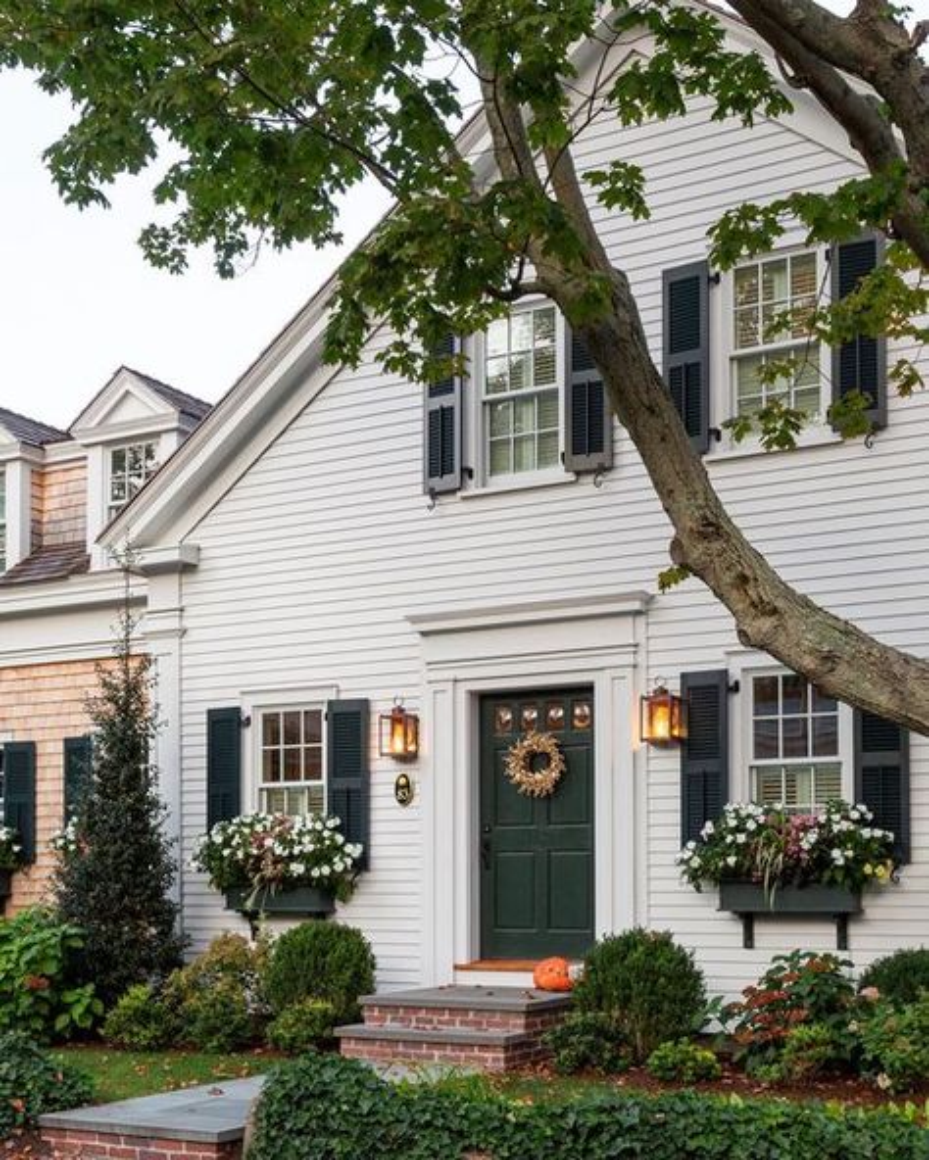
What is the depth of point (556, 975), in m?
12.562
